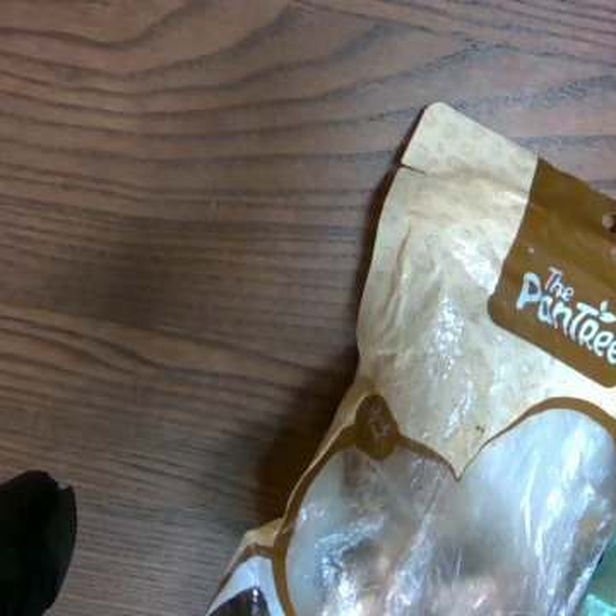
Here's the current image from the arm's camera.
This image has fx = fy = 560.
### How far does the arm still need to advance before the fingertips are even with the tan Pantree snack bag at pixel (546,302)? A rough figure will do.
about 9 centimeters

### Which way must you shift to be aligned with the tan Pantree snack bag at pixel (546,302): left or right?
right

